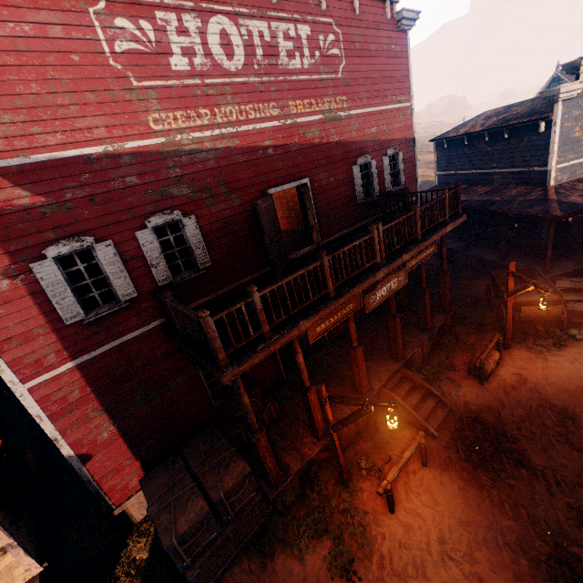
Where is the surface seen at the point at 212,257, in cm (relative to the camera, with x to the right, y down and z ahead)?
(-218, -94, 806)

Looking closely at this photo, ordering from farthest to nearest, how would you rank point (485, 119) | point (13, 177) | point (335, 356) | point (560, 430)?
point (485, 119) > point (335, 356) > point (560, 430) > point (13, 177)

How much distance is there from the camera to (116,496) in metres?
7.43

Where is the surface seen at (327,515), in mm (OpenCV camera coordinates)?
(875, 5436, 7086)

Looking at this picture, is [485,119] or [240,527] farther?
[485,119]

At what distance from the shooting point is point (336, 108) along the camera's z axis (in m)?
10.1

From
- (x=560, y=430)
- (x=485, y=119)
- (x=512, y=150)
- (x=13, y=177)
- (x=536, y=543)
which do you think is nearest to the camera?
(x=13, y=177)

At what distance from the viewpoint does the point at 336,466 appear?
8117mm

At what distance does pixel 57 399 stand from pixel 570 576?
10535mm

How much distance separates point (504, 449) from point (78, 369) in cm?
1053

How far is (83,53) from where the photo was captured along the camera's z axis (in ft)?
18.7

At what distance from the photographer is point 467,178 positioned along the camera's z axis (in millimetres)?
17594

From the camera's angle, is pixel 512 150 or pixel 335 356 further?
pixel 512 150

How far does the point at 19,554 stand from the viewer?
20.4 feet

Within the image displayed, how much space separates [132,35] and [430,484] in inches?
482

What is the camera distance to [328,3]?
9.17 metres

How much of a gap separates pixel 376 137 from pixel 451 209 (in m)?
4.29

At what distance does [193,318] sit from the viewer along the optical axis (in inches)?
215

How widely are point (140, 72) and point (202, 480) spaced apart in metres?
9.20

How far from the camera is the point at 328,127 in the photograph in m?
9.97

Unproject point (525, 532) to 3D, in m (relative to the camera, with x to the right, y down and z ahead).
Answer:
(4.78, 4.93, 5.96)

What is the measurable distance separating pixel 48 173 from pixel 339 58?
938cm
